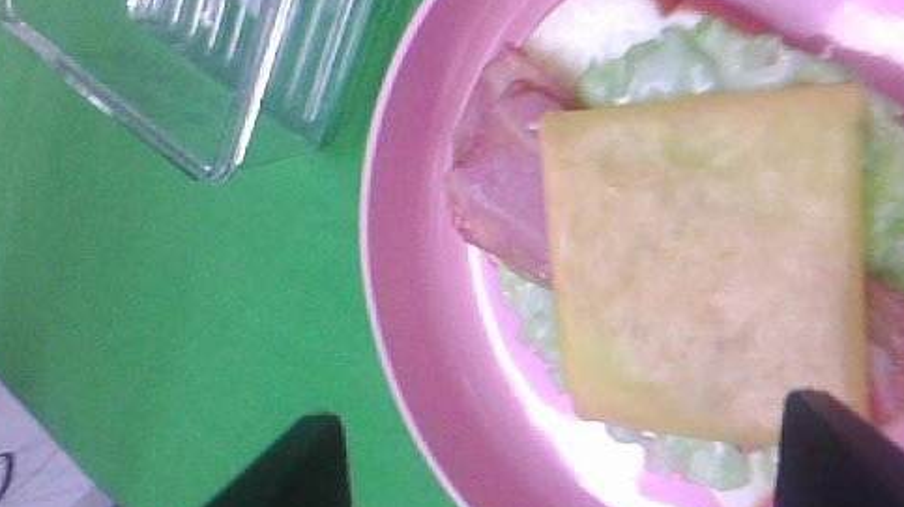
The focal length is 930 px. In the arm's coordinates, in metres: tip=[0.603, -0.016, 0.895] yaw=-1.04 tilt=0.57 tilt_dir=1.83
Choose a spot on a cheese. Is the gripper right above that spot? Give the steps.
Cheese: at (708, 232)
Going straight down, the gripper lands at: (801, 271)
Gap right in the picture ≈ -0.023 m
Gap up in the picture ≈ 0.006 m
Picture right, in the arm's axes = (cos(yaw), sin(yaw)) = (cos(-1.04), sin(-1.04)) = (0.506, -0.862)
Picture up, in the arm's axes = (-sin(yaw), cos(yaw)) = (0.862, 0.506)
Move = gap right · picture right + gap up · picture up = -0.023 · (0.506, -0.862) + 0.006 · (0.862, 0.506) = (-0.006, 0.023) m
Goal = tip + move = (0.603, -0.016) + (-0.006, 0.023) = (0.597, 0.007) m
Length of the move = √((-0.006)² + 0.023²) = 0.024 m
Lined up (within 0.02 m)? 0.024 ≥ 0.02, so no
